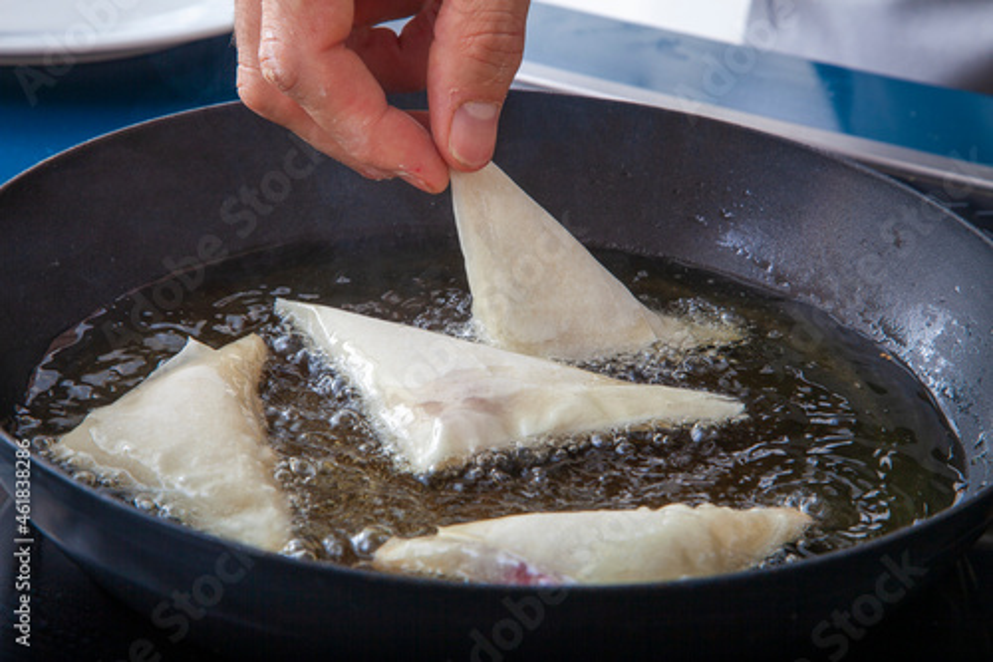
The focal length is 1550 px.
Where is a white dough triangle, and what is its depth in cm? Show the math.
Position in the image: (479, 388)
Opposite edges: (277, 309), (741, 412)
Span in pixels = √((741 - 277)² + (412 - 309)²) = 475 px
True span ≈ 12.0 cm
Distance from the camera = focal length · true span / span in pixels = 1550 · 12.0 / 475 = 39.2 cm
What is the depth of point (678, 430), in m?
0.39
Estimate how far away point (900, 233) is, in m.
0.45
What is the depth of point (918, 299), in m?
0.44
